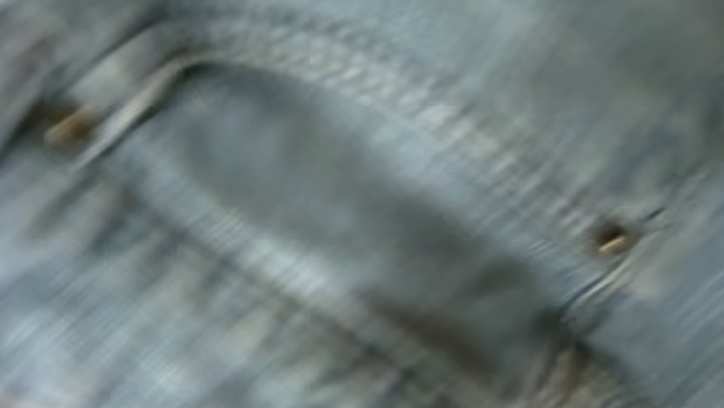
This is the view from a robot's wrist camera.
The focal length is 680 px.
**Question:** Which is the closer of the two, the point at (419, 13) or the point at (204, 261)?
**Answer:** The point at (419, 13)

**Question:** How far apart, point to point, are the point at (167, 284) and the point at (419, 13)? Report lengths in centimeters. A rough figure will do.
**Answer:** 12 centimetres

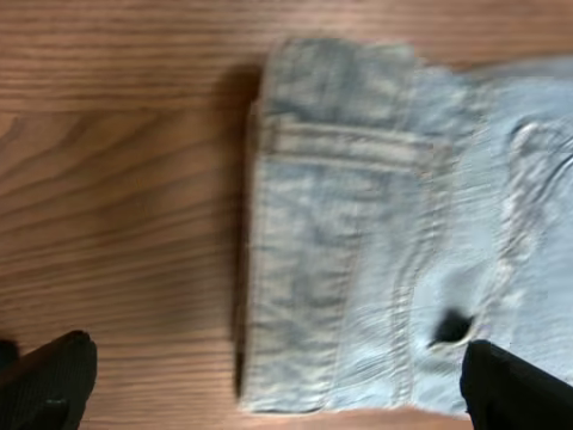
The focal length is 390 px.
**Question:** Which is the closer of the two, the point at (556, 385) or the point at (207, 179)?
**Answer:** The point at (556, 385)

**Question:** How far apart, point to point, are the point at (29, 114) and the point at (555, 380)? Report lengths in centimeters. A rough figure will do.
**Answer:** 21 centimetres

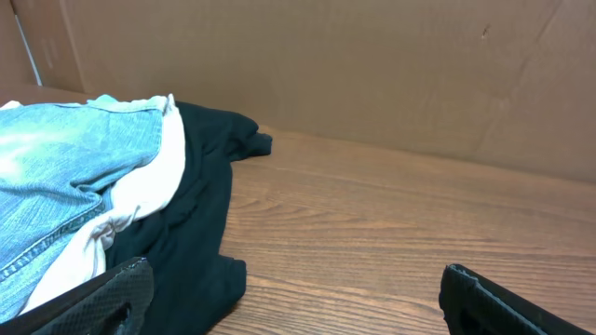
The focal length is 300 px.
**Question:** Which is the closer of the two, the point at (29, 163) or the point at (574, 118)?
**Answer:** The point at (29, 163)

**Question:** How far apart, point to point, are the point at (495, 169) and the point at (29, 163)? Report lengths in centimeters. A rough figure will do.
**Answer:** 75 centimetres

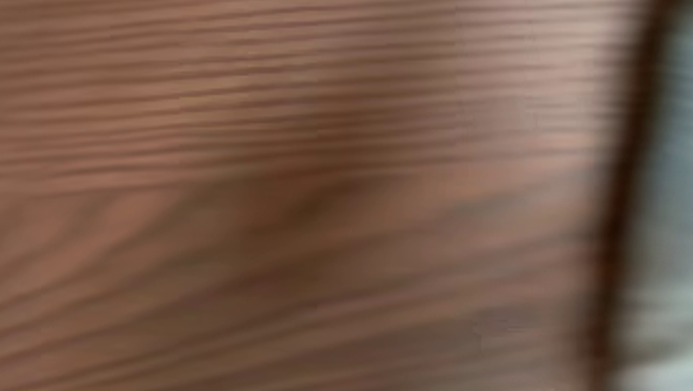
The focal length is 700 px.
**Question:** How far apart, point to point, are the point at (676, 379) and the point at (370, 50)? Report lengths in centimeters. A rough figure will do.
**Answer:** 15 centimetres

